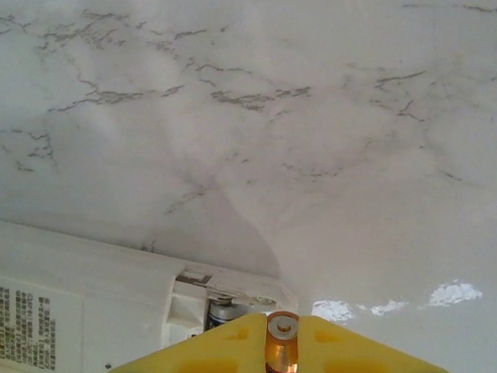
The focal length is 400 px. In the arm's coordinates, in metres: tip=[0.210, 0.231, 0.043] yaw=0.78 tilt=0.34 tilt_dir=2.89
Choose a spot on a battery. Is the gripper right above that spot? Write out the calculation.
Battery: pixel (281, 349)
Where the gripper would land: (302, 283)
Offset right in the image: about 0.001 m
Offset up in the image: about 0.000 m
Image right, in the arm's axes = (cos(yaw), sin(yaw)) = (cos(0.78), sin(0.78)) = (0.711, 0.703)
Image up, in the arm's axes = (-sin(yaw), cos(yaw)) = (-0.703, 0.711)
Move = offset right * image right + offset up * image up = 0.001 * (0.711, 0.703) + 0.000 * (-0.703, 0.711) = (0.001, 0.001) m
Target = tip + move = (0.210, 0.231) + (0.001, 0.001) = (0.211, 0.232) m
Distance to move = sqrt(0.001^2 + 0.001^2) = 0.001 m
Lined up (within 0.02 m)? 0.001 < 0.02, so yes
